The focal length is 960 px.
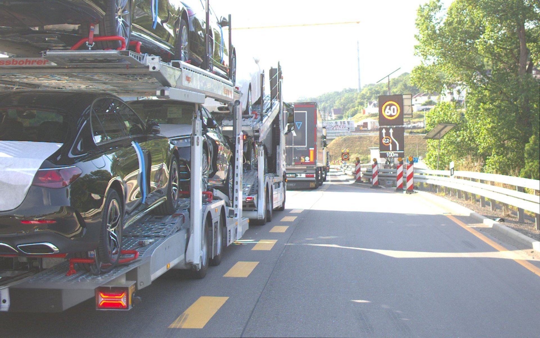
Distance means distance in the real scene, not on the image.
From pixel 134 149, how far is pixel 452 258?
6.50m

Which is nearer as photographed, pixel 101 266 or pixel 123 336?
pixel 101 266

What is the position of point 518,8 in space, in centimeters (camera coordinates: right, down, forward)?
(2046, -1273, 7889)

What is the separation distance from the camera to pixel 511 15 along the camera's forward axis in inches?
3098

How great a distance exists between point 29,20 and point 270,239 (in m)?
9.18

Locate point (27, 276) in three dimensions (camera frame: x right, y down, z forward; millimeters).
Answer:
(-2191, 997, 8761)

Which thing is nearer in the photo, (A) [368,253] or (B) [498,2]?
(A) [368,253]

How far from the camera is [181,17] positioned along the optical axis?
1091cm

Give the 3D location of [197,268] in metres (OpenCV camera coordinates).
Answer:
(-0.77, 1.11, 10.42)

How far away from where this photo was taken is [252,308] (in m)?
9.35

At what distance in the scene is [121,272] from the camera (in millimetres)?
7664

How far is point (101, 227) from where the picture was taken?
7.63 m

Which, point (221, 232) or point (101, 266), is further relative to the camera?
point (221, 232)

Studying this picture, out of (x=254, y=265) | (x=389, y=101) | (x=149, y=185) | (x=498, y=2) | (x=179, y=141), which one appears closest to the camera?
(x=149, y=185)

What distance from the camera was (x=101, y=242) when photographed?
751 centimetres

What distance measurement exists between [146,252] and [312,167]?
35.5 m

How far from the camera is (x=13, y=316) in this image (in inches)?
273

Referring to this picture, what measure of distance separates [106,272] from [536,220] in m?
15.5

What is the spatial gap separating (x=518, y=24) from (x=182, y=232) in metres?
71.6

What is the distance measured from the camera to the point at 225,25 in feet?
47.7

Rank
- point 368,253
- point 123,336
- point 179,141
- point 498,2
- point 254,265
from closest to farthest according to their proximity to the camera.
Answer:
point 123,336 → point 179,141 → point 254,265 → point 368,253 → point 498,2

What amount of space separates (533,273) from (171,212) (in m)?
4.53

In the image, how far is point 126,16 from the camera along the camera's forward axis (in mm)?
8010
